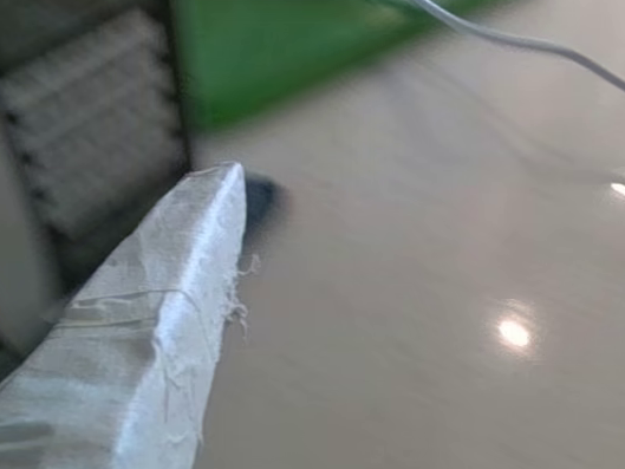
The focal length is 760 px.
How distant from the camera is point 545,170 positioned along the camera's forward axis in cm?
49.2

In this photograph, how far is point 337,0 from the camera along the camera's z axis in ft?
1.833

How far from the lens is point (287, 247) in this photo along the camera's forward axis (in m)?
0.438

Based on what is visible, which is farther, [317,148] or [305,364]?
[317,148]

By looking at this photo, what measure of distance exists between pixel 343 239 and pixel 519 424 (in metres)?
0.147

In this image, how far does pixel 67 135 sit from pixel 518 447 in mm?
246

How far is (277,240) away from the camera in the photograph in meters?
0.442

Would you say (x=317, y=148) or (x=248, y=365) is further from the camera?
(x=317, y=148)

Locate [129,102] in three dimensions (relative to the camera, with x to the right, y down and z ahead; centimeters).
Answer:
(-7.1, -5.3, 31.0)

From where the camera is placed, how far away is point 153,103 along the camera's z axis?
12.62 inches

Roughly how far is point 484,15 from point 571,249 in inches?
9.20

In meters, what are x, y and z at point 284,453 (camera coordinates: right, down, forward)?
(-0.012, 0.102, 0.356)

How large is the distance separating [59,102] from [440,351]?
0.224 meters

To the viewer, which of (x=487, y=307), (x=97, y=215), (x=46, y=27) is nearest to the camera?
(x=46, y=27)

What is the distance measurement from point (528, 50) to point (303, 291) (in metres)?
0.270

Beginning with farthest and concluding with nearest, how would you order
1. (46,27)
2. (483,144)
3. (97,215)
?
(483,144), (97,215), (46,27)

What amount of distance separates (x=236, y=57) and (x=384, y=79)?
4.22 inches

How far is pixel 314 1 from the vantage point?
0.555m

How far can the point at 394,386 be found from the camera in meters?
0.381

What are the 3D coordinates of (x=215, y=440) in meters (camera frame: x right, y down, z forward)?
(-0.044, 0.095, 0.359)

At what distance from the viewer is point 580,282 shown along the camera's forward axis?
43.0cm

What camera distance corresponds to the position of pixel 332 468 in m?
0.351

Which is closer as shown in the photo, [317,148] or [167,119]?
[167,119]
